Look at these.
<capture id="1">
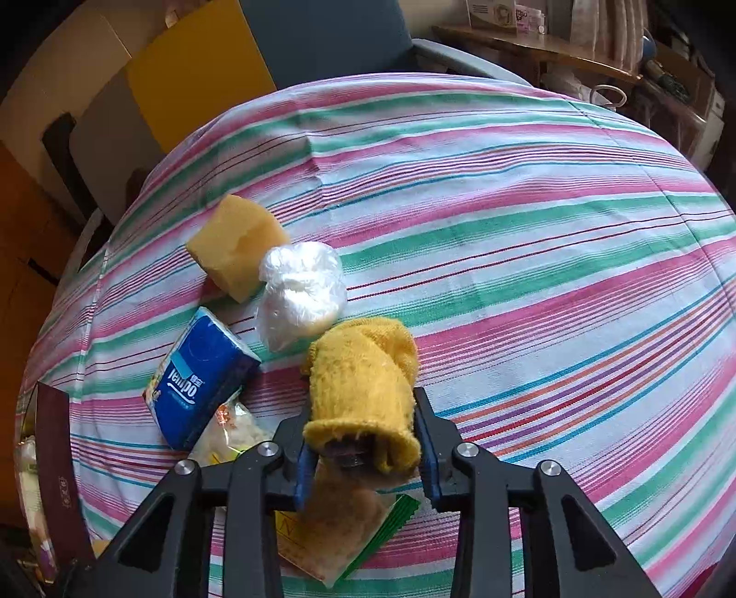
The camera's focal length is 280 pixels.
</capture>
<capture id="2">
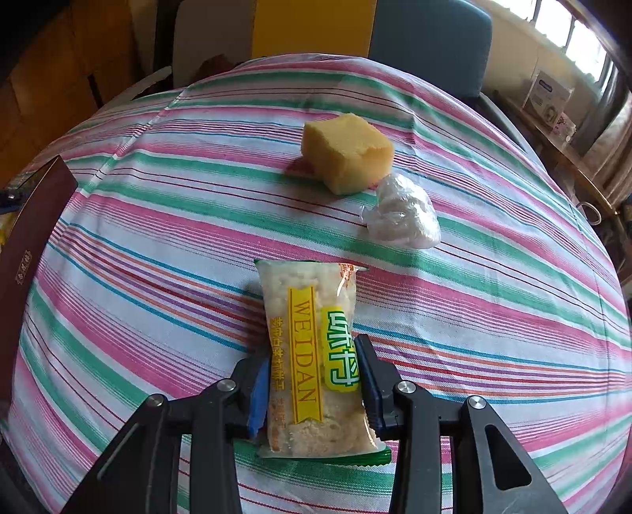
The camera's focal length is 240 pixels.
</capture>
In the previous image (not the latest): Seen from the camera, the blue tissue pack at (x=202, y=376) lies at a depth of 0.128 metres.
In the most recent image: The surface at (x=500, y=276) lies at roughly 0.151 metres from the camera.
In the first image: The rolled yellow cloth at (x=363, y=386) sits 0.078 metres from the camera.
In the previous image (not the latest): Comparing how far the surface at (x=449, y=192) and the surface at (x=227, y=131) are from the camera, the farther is the surface at (x=227, y=131).
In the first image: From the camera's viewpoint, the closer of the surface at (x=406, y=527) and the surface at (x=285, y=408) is the surface at (x=406, y=527).
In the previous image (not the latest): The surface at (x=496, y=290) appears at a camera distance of 0.140 metres.
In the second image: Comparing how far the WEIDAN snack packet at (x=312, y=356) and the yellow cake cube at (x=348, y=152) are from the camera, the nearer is the WEIDAN snack packet.
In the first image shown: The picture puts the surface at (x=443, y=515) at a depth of 0.100 metres.
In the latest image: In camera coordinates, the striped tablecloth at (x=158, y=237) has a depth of 0.146 metres.
